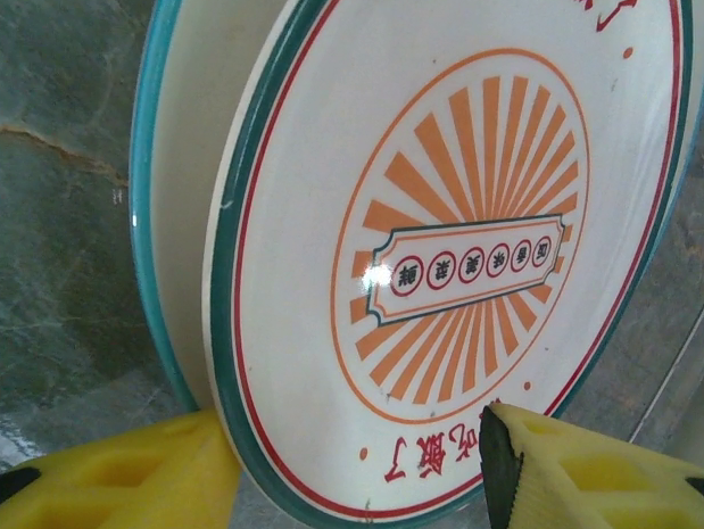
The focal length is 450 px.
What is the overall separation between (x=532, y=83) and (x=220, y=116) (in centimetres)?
8.5

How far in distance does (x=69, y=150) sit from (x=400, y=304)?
0.080m

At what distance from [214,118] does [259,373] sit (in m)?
0.049

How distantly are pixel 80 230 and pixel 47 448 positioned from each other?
50 millimetres

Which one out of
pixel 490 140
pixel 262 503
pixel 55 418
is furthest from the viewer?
pixel 262 503

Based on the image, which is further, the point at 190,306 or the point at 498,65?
the point at 498,65

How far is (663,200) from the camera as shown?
17.4 centimetres

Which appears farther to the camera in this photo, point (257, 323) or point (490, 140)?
point (490, 140)

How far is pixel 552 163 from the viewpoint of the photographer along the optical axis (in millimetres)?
136

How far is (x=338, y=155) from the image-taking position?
0.290ft

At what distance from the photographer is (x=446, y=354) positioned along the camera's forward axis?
13.5 centimetres

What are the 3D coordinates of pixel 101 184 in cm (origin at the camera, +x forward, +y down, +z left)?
(8.5, -1.5, 4.8)

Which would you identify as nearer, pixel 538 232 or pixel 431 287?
pixel 431 287

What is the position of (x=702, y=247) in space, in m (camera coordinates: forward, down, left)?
(0.290, -0.011, -0.229)

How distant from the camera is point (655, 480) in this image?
6.2 centimetres

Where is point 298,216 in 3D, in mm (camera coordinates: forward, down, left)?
(86, -9, 10)

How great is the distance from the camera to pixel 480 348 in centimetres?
14.5

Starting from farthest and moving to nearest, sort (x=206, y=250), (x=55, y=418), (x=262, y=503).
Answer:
(x=262, y=503)
(x=55, y=418)
(x=206, y=250)

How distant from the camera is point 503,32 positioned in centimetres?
10.4

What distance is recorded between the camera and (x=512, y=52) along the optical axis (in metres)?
0.109

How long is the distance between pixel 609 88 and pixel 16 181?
0.155 meters

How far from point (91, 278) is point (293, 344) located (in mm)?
43

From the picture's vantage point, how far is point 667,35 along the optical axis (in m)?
0.136
